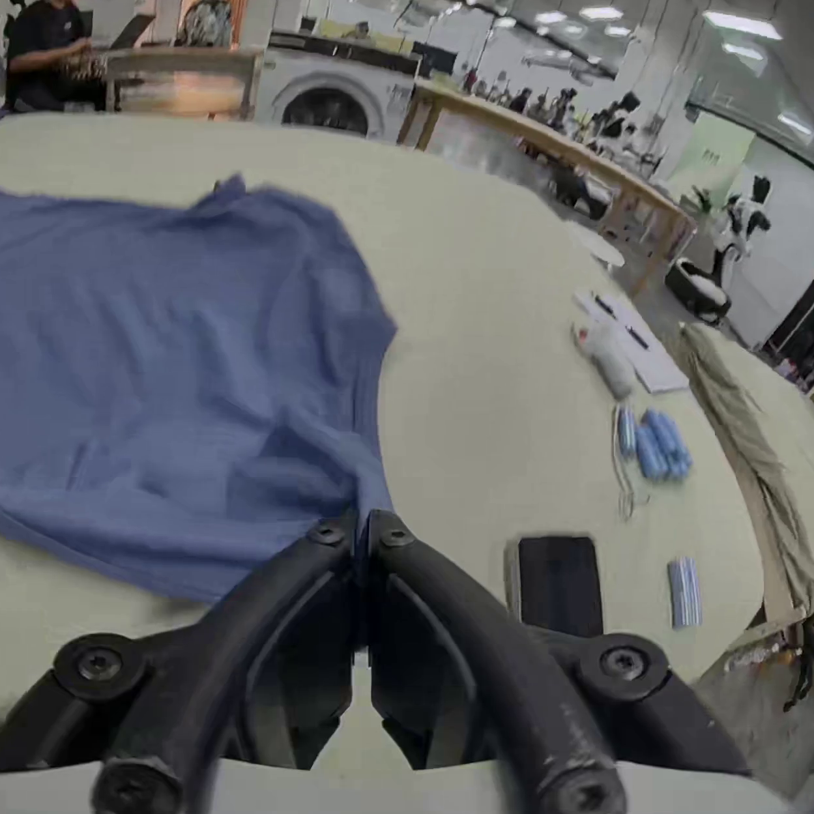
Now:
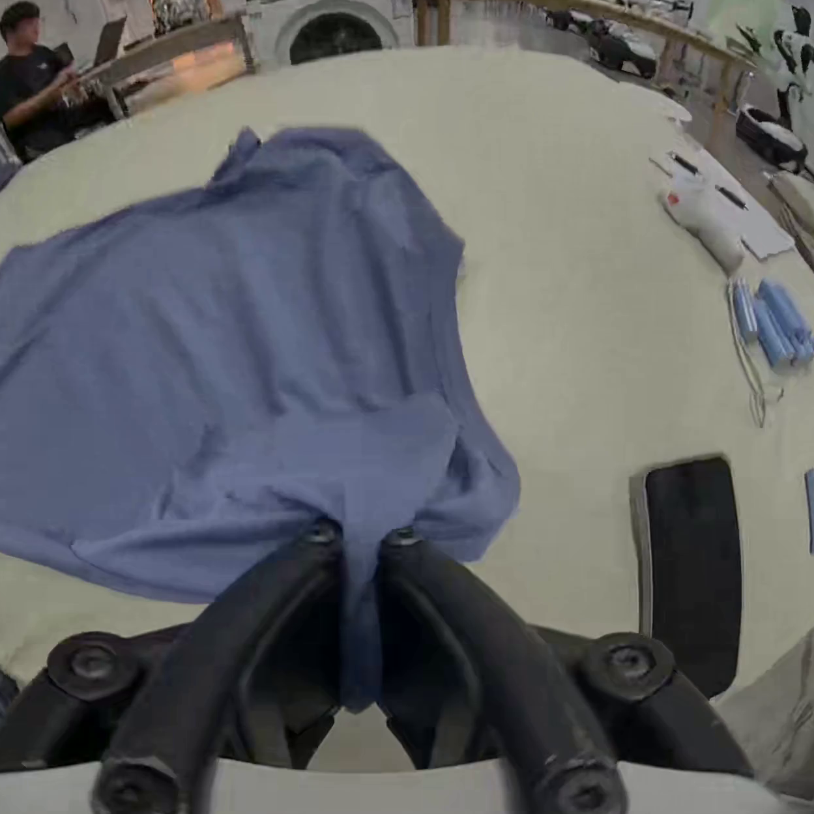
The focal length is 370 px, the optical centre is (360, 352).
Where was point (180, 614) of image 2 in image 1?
[90, 588]
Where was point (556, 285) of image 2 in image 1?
[465, 379]
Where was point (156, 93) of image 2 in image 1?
[151, 97]
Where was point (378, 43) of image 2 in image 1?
[365, 128]
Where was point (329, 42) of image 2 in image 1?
[322, 107]
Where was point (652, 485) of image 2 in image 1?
[524, 548]
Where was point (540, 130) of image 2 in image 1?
[483, 250]
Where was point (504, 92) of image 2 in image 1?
[462, 209]
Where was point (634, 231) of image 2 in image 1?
[541, 350]
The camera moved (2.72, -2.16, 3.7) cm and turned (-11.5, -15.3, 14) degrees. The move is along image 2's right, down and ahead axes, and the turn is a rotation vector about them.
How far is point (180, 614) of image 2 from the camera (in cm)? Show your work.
In image 1: (90, 588)
Lens distortion: too large to triangulate
Depth by eye ≈ 15.0 cm
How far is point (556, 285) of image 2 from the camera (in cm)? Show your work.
In image 1: (465, 379)
Lens distortion: too large to triangulate
Depth by eye ≈ 26.5 cm
